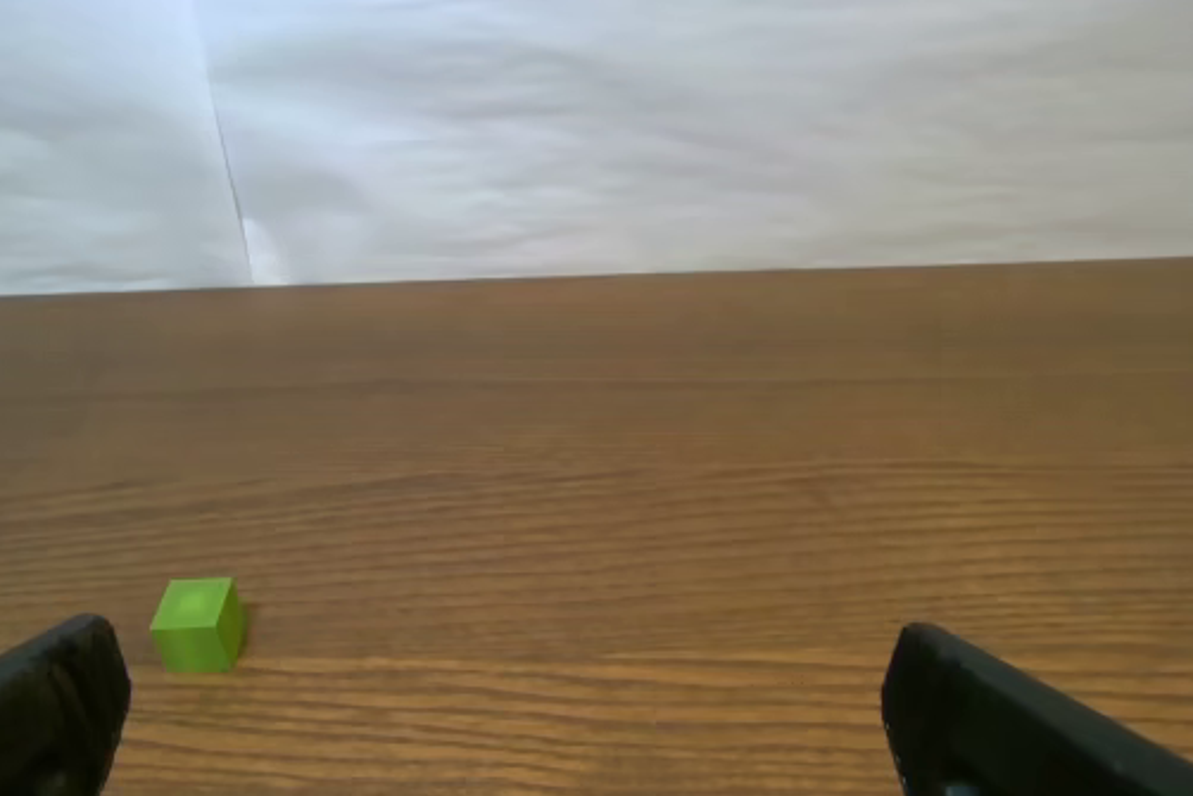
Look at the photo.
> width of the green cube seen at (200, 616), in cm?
About 3.5 centimeters.
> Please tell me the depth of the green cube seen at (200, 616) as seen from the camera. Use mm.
About 309 millimeters from the camera.
